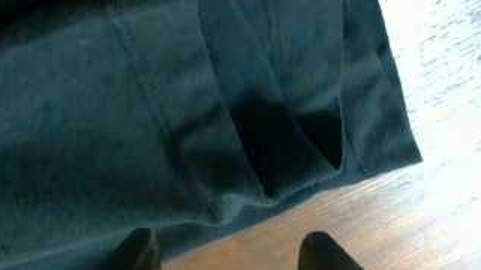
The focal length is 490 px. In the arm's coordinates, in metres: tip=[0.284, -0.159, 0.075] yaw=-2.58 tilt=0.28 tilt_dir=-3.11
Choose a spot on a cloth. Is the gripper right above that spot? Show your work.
Cloth: pixel (147, 86)
Where the gripper would land: (173, 66)
Error right in the image ≈ -0.009 m
Error up in the image ≈ -0.006 m
Image right, in the arm's axes = (cos(yaw), sin(yaw)) = (cos(-2.58), sin(-2.58)) = (-0.846, -0.533)
Image up, in the arm's axes = (-sin(yaw), cos(yaw)) = (0.533, -0.846)
Move = error right × image right + error up × image up = -0.009 × (-0.846, -0.533) + (-0.006) × (0.533, -0.846) = (0.004, 0.010) m
New position = tip + move = (0.284, -0.159) + (0.004, 0.010) = (0.288, -0.149) m
Length of the move = √(0.004² + 0.010²) = 0.011 m
Lined up (within 0.02 m)? 0.011 < 0.02, so yes
